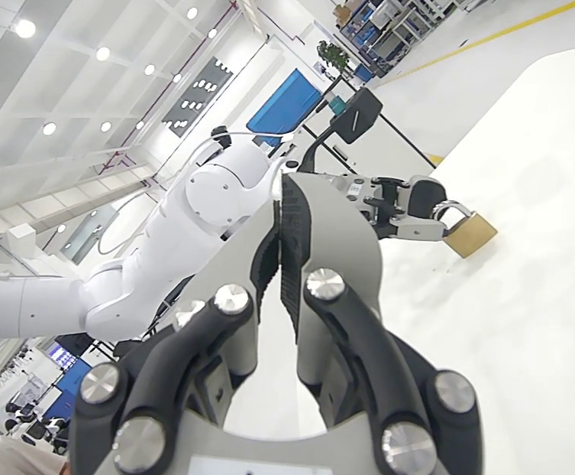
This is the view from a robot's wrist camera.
The depth of the surface at x=156, y=71 exceeds that of the surface at x=369, y=164 by 283 centimetres.
The camera's distance to the surface at x=149, y=202 comes out to 594 centimetres.
The surface at x=507, y=386 appears at a camera distance of 27 centimetres.
The camera is separated from the surface at x=292, y=50 by 573 centimetres.
From the surface at x=292, y=50 to the surface at x=507, y=386 it is 632 centimetres.
